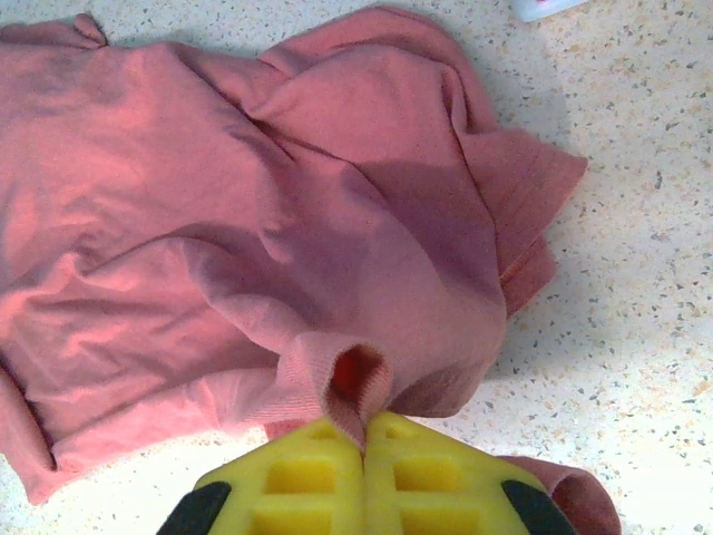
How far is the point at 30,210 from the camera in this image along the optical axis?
1.170 feet

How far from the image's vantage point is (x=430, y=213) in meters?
0.226

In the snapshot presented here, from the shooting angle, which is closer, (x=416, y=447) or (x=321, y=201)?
(x=416, y=447)

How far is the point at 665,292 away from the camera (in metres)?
0.193

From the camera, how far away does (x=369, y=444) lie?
0.075 m

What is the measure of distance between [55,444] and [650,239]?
17.57 inches

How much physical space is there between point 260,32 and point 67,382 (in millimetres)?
308

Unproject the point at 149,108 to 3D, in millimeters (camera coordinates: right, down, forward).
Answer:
(-142, -111, 294)

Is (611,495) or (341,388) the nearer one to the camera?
(341,388)

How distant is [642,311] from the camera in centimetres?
19.7

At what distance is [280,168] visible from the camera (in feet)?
0.845

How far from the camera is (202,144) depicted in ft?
0.918

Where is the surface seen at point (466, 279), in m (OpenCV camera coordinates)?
(0.050, 0.003, 0.201)

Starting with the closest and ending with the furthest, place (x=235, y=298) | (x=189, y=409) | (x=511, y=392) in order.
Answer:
(x=511, y=392)
(x=235, y=298)
(x=189, y=409)

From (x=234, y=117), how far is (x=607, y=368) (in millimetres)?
246

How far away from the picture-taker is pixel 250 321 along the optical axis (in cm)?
23.5

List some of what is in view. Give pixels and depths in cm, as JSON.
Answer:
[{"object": "pink t-shirt", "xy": [245, 223], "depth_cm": 27.5}]

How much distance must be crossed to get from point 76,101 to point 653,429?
1.350ft
